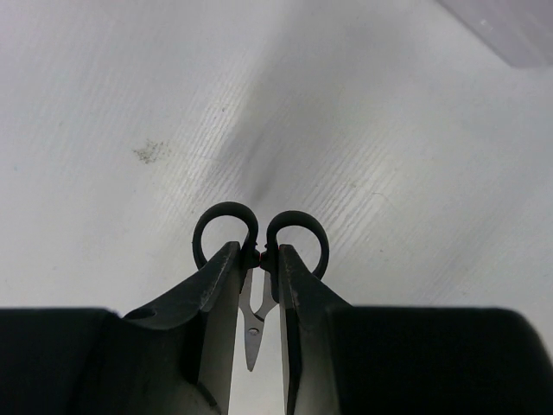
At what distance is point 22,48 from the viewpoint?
197 mm

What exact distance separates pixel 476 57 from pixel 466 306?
174 mm

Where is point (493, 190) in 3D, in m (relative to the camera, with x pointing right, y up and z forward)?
(0.149, 0.015, 0.226)

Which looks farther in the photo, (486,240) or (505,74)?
(486,240)

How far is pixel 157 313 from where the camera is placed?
7.4cm

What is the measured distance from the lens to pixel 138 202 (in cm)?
22.6

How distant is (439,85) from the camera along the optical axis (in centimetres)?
20.6

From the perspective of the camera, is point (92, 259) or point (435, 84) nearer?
point (435, 84)

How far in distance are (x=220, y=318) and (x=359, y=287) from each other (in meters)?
0.18

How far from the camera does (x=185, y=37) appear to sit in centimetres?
19.7

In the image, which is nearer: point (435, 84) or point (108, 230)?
point (435, 84)

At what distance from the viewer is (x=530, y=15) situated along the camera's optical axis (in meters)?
0.19

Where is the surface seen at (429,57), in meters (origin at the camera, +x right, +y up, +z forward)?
(0.094, 0.093, 0.201)

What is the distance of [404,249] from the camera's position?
0.24 meters

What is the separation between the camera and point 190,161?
219 mm

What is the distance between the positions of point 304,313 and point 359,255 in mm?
174

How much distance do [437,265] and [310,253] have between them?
9.3 centimetres
